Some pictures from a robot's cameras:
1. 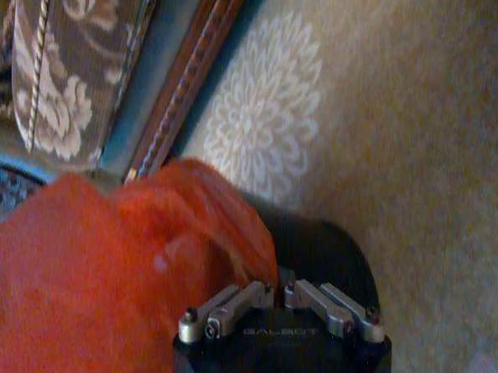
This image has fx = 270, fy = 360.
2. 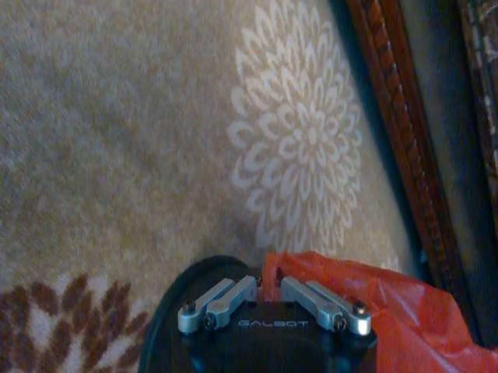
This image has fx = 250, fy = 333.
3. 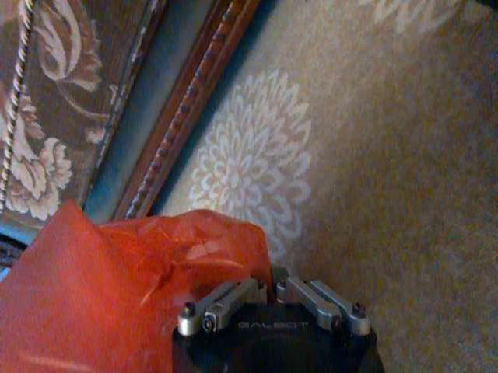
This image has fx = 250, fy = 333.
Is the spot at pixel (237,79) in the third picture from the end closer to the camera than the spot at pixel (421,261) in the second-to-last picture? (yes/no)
Yes
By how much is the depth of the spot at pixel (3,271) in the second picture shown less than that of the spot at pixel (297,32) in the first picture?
35.1 centimeters
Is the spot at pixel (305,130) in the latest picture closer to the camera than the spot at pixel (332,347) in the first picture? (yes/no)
No
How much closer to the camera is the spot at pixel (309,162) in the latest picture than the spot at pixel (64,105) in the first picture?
14.5 centimeters
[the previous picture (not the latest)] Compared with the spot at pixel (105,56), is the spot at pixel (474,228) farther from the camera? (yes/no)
Yes
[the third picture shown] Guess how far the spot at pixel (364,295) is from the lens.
35.6 centimeters
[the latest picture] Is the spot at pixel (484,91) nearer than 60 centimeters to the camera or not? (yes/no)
Yes
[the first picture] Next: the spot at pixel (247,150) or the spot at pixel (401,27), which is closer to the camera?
The spot at pixel (401,27)
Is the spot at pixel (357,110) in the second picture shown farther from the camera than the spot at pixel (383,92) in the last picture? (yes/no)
Yes
